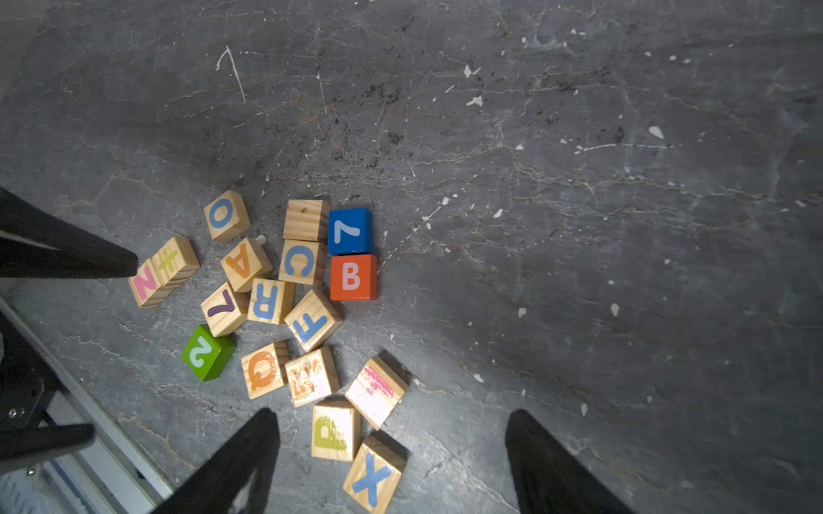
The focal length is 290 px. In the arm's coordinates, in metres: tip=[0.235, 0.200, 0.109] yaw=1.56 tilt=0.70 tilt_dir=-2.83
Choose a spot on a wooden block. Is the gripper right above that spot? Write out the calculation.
Wooden block: at (378, 389)
Where the gripper would land: (436, 370)
Gap right in the picture ≈ -0.035 m
Gap up in the picture ≈ -0.010 m
Picture right, in the arm's axes = (cos(yaw), sin(yaw)) = (cos(1.56), sin(1.56)) = (0.011, 1.000)
Picture up, in the arm's axes = (-sin(yaw), cos(yaw)) = (-1.000, 0.011)
Move = gap right × picture right + gap up × picture up = -0.035 × (0.011, 1.000) + (-0.010) × (-1.000, 0.011) = (0.010, -0.035) m
Goal = tip + move = (0.235, 0.200) + (0.010, -0.035) = (0.245, 0.165) m
Length of the move = √(0.010² + (-0.035)²) = 0.036 m
Lined up (within 0.02 m)? 0.036 ≥ 0.02, so no
